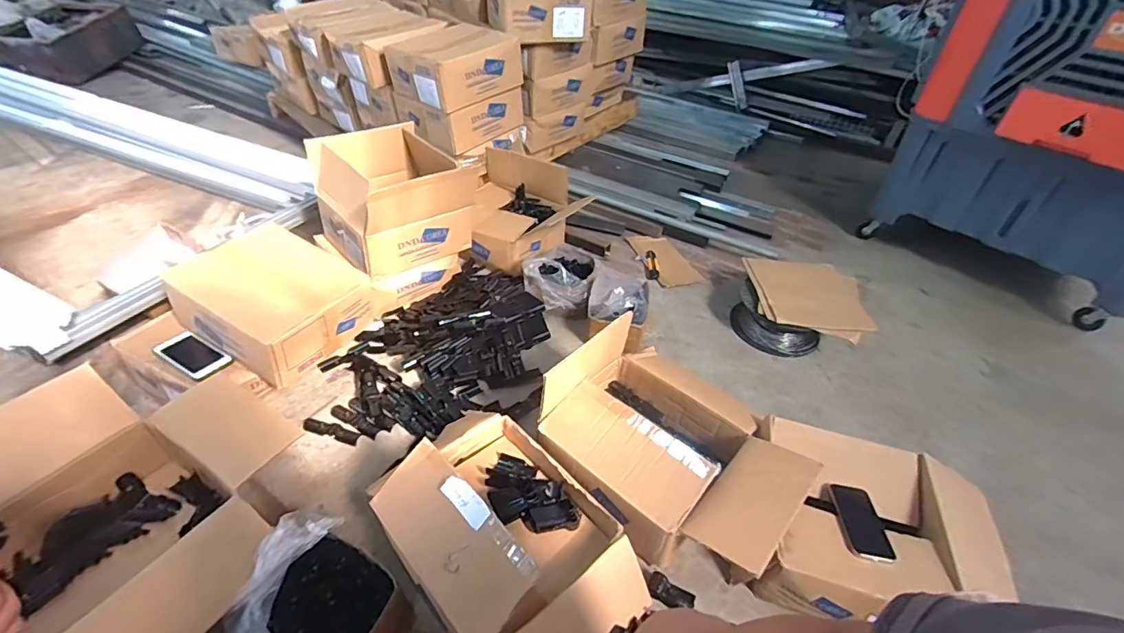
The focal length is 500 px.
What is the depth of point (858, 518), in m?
0.866
